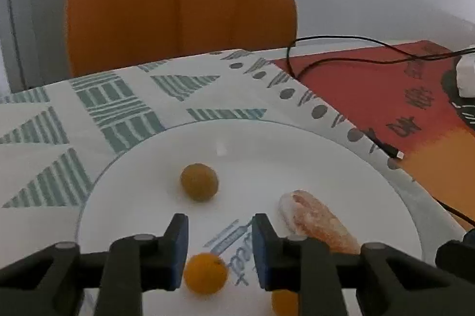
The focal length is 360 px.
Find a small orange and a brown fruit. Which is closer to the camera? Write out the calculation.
Small orange: pixel (205, 273), depth ≈ 19.0 cm
Brown fruit: pixel (200, 181), depth ≈ 24.8 cm
Comparison: 19.0 < 24.8
Closer to the camera: small orange
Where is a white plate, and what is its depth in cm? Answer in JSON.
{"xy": [259, 162], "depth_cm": 27.5}
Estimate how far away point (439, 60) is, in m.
0.582
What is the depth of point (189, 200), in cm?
25.4
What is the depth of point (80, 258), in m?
0.091
